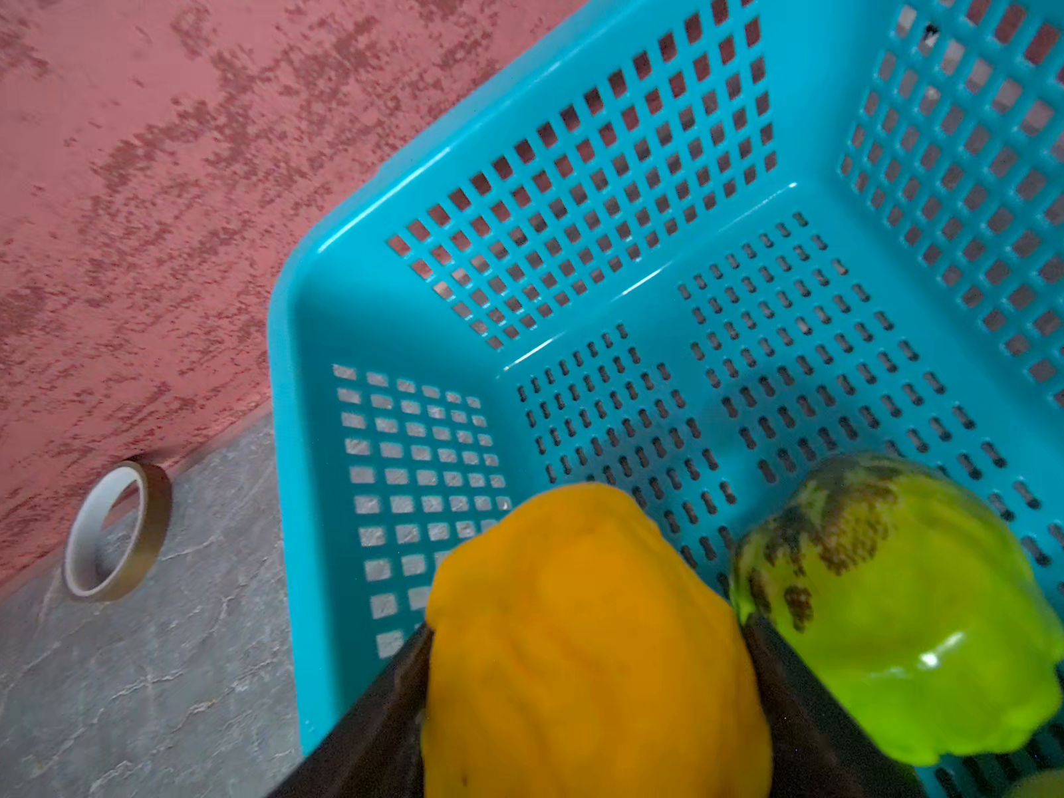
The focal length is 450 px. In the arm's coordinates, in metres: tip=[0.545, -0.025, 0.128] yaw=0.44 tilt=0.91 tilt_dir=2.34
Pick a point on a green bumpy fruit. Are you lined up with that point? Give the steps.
Green bumpy fruit: at (902, 606)
Where the gripper would land if lowered straight down: (681, 610)
Gap right in the picture ≈ 0.066 m
Gap up in the picture ≈ 0.006 m
Picture right, in the arm's axes = (cos(yaw), sin(yaw)) = (cos(0.44), sin(0.44)) = (0.905, 0.426)
Picture up, in the arm's axes = (-sin(yaw), cos(yaw)) = (-0.426, 0.905)
Move = gap right × picture right + gap up × picture up = 0.066 × (0.905, 0.426) + 0.006 × (-0.426, 0.905) = (0.057, 0.034) m
Target = tip + move = (0.545, -0.025) + (0.057, 0.034) = (0.602, 0.009) m
Length of the move = √(0.057² + 0.034²) = 0.066 m
Lined up (within 0.02 m)? 0.066 ≥ 0.02, so no
